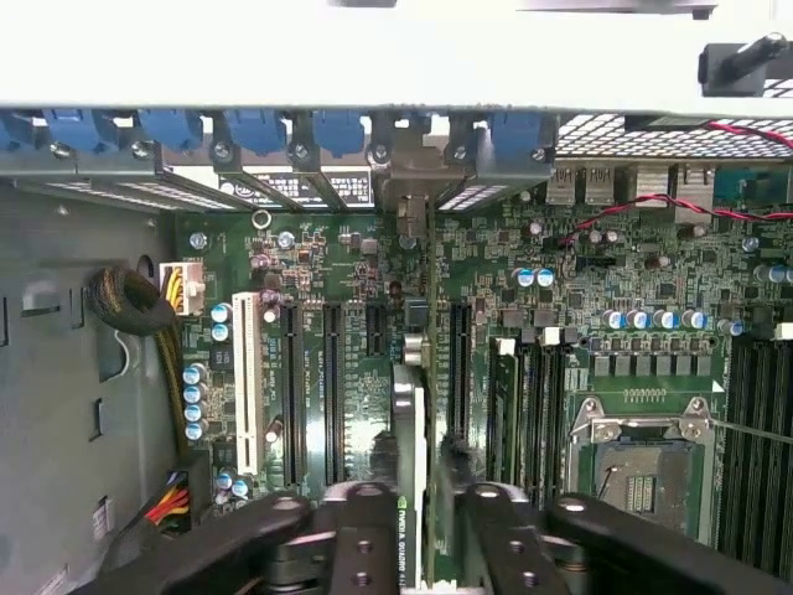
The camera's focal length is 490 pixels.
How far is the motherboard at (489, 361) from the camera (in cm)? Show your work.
Actual size: about 29.8 cm
Edges: (183, 328), (773, 393)
Size in pixels = sqrt((773 - 183)^2 + (393 - 328)^2) = 594 px
Depth = focal length * actual size / size in pixels = 490 * 29.8 / 594 = 24.6 cm
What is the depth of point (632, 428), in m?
0.245
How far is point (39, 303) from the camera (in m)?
0.150
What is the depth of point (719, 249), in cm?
24.0
